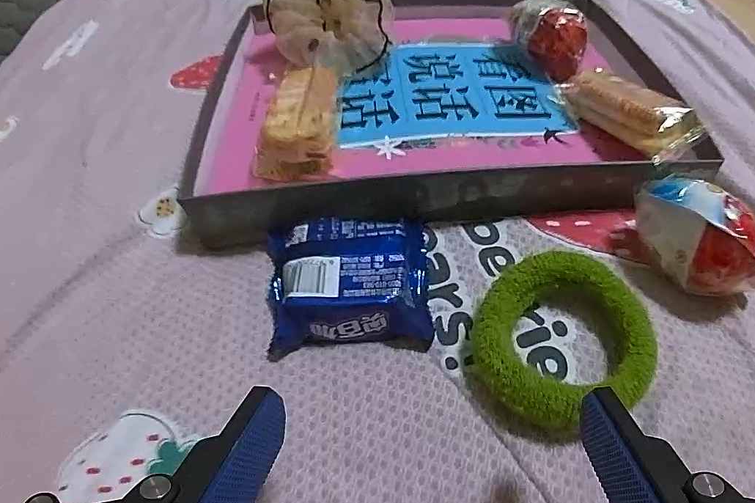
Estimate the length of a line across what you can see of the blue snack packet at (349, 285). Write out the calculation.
Physical size ~ 7.0 cm
Edges: (268, 290), (426, 281)
Size in the image = sqrt((426 - 268)**2 + (290 - 281)**2) = 158 px
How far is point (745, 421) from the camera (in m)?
0.156
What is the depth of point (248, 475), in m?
0.090
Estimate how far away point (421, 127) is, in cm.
26.1
